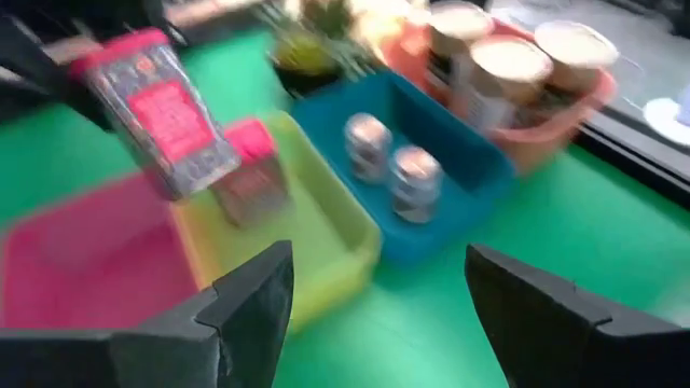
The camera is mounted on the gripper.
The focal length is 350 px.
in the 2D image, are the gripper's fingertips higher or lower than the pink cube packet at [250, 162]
Lower.
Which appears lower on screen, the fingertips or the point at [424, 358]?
The point at [424, 358].
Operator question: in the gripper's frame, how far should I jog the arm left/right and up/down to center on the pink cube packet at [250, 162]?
9.5 cm to the left, then 2.1 cm down.
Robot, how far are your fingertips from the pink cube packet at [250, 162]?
21.2 cm.
